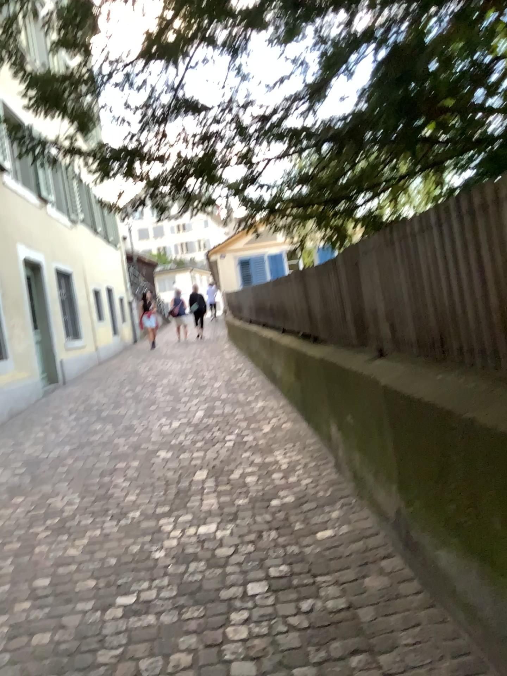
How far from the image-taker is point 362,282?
308 centimetres

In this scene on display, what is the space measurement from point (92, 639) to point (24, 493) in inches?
78.1

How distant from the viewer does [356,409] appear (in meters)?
3.05

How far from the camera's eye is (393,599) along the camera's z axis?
91.0 inches

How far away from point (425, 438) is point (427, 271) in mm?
640

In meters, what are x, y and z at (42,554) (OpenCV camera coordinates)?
(-1.15, 1.22, 3.06)

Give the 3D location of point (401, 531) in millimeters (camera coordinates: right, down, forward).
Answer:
(669, 899, 2521)

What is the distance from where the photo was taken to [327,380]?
3707 millimetres

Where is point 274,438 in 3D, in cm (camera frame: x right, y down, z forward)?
(18, 86, 450)

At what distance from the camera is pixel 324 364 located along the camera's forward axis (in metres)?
3.74

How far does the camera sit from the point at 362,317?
3.14 metres

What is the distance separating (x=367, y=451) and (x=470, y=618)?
3.64 feet

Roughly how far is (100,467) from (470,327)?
3148mm

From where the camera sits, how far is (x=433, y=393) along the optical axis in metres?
2.05

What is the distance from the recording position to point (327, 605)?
2.37 metres

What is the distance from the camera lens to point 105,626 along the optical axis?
2309 mm
